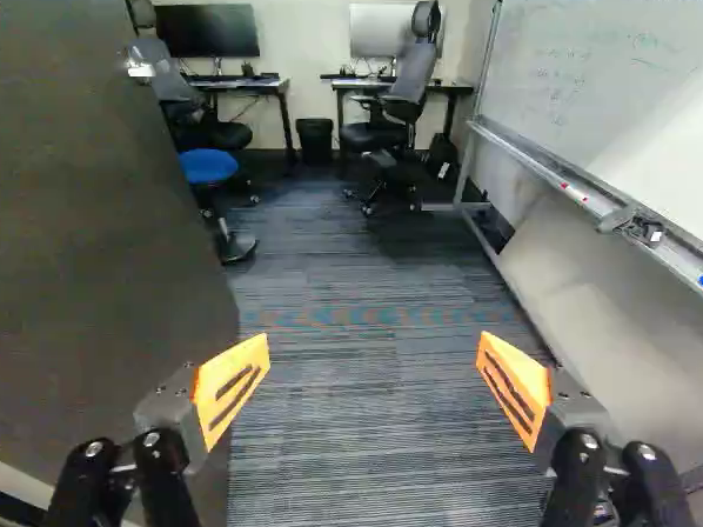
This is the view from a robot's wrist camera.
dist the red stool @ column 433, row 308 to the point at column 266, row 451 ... not in the image
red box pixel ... not in view
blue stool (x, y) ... column 208, row 165
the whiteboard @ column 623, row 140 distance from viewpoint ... 30.9 inches
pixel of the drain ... no drain visible
